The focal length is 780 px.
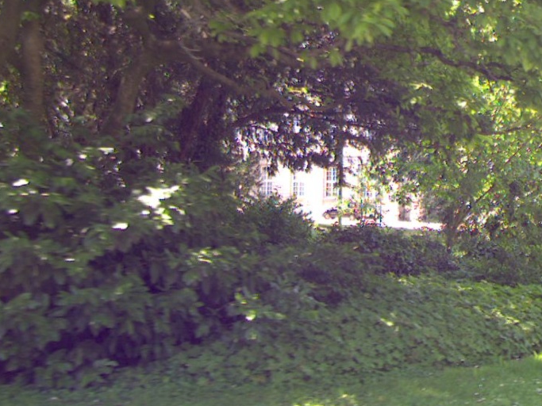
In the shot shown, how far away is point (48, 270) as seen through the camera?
5550 millimetres

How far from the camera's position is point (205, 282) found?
649 cm

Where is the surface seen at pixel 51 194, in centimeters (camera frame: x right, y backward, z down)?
(-150, -555, -5)

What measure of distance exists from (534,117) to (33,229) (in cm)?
457

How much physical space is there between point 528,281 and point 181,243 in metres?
4.41

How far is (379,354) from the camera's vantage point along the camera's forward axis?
6358 millimetres

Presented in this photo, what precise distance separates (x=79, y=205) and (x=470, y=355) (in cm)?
353

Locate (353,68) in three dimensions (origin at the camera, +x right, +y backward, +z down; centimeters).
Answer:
(111, -1030, -170)

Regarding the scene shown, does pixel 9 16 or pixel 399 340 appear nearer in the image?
pixel 399 340

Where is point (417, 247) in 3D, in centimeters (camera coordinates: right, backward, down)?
(224, -1178, 66)

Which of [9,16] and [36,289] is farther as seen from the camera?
[9,16]

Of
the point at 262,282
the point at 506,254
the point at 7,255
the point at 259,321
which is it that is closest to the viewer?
the point at 7,255

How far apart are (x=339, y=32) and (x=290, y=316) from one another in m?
2.29

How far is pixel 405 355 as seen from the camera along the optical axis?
653 cm

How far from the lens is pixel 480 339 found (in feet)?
22.9

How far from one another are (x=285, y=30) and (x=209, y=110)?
8.85m

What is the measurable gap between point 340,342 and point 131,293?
173cm

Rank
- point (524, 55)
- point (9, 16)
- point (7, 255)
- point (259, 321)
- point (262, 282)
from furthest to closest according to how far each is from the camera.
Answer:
point (9, 16) > point (262, 282) > point (259, 321) > point (7, 255) > point (524, 55)

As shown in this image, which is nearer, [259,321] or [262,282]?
[259,321]

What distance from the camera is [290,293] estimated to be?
6229mm

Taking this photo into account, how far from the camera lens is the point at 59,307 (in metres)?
5.78

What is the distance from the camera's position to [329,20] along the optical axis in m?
4.92

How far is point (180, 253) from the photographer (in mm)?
5929
